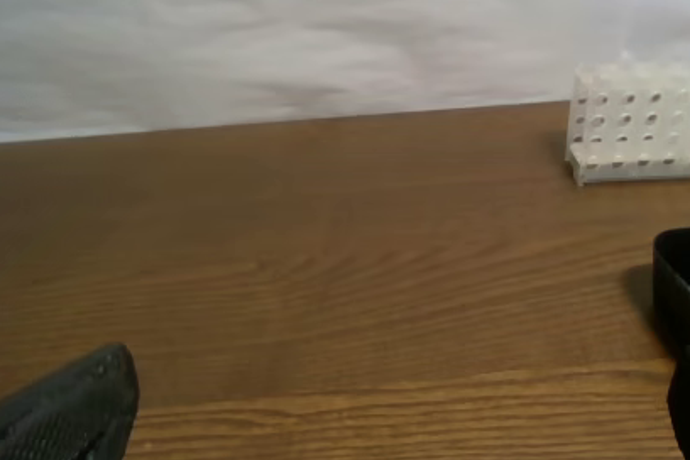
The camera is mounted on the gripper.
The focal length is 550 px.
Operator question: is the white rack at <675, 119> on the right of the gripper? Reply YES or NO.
YES
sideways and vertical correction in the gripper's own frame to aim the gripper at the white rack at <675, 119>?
It's 8.6 inches to the right and 3.3 inches down in the gripper's frame.
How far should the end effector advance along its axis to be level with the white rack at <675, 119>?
14.3 inches more.
